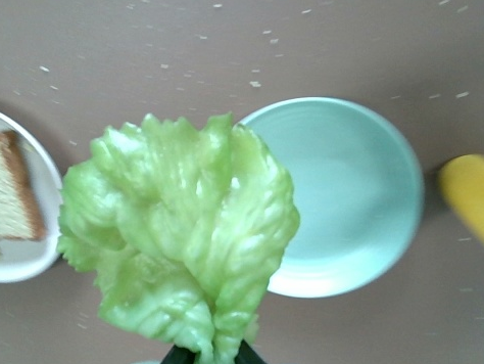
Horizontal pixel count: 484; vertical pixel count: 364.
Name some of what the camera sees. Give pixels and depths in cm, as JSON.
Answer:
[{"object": "lettuce", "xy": [181, 256], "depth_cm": 12.0}]

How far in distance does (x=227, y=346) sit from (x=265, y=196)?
51 mm

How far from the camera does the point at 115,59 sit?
1.190 ft

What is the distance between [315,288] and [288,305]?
52 millimetres

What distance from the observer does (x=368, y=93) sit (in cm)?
35.1

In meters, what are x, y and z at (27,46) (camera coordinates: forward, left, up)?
(0.367, 0.197, 0.123)

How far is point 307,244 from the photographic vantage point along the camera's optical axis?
40.1cm

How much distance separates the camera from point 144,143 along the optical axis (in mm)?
117

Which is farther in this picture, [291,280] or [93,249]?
[291,280]

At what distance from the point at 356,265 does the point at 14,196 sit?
1.153ft

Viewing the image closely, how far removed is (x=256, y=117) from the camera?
34.0cm

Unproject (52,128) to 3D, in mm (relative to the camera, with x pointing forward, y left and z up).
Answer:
(391, 187, 53)

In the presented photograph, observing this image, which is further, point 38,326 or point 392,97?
point 38,326

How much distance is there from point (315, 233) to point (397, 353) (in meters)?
0.184

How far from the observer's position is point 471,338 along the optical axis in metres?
0.425

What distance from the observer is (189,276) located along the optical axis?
12.6 cm

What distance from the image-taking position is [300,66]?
349mm

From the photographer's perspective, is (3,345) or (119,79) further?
(3,345)
